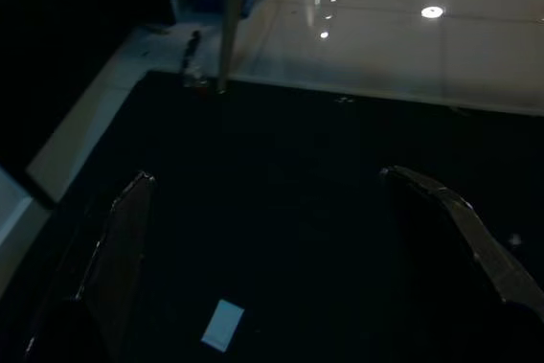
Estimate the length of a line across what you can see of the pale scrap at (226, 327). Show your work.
True size ≈ 5.3 cm
Edges: (210, 320), (235, 331)
Size in pixels = √((235 - 210)² + (331 - 320)²) = 27 px
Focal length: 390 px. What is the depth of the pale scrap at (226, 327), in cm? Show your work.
Depth = focal length · true size / size in pixels = 390 · 5.3 / 27 = 76.6 cm
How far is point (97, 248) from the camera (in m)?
0.074
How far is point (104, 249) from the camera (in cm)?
7.6
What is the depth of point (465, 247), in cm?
7.4
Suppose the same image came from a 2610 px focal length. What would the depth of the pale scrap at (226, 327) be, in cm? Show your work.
Depth = focal length · true size / size in pixels = 2610 · 5.3 / 27 = 512.3 cm
